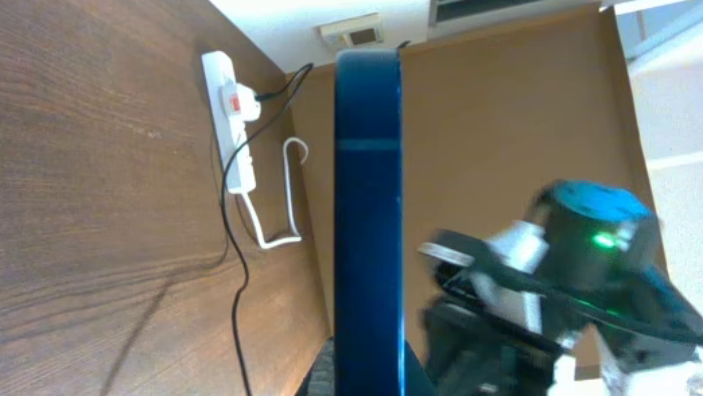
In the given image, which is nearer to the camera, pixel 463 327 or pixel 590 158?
pixel 463 327

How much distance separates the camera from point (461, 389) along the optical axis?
0.260 metres

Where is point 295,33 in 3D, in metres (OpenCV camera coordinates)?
(-0.111, -0.330, 0.887)

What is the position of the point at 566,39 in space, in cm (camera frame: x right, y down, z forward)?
(50.2, -37.0, 100.2)

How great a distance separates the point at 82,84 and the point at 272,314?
45.7cm

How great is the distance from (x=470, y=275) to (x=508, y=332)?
47mm

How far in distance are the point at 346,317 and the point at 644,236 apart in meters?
0.297

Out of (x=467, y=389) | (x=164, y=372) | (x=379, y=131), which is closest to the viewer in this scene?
(x=379, y=131)

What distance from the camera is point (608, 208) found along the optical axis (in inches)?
11.45

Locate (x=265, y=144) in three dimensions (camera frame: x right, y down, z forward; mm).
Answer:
(-165, -103, 859)

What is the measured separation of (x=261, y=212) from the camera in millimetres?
771

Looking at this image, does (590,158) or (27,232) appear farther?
(590,158)

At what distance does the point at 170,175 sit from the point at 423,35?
0.717 m

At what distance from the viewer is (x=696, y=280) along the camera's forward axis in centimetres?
209.7

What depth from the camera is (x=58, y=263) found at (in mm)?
327

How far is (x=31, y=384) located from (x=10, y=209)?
0.115 meters

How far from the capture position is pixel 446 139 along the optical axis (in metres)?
1.032

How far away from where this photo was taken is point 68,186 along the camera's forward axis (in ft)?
1.152

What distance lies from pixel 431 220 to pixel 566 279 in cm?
73.0

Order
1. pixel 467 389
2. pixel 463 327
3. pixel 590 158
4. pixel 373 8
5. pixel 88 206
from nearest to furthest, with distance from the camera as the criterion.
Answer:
pixel 467 389 → pixel 463 327 → pixel 88 206 → pixel 373 8 → pixel 590 158

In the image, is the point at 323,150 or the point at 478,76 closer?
the point at 478,76

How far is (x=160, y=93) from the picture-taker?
20.18 inches

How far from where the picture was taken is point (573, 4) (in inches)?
39.86
